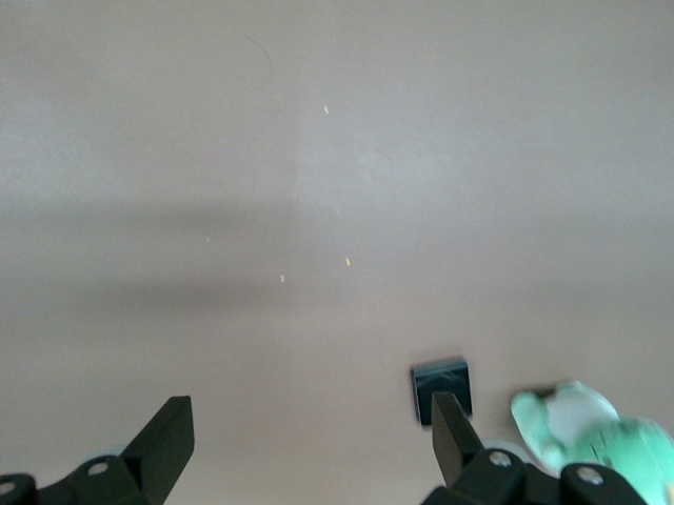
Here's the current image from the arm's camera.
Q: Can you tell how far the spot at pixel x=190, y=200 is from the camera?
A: About 0.47 m
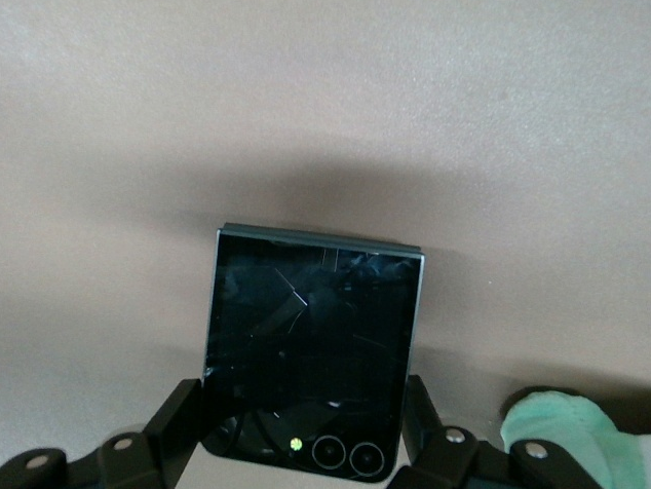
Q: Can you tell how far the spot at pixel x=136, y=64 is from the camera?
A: About 0.15 m
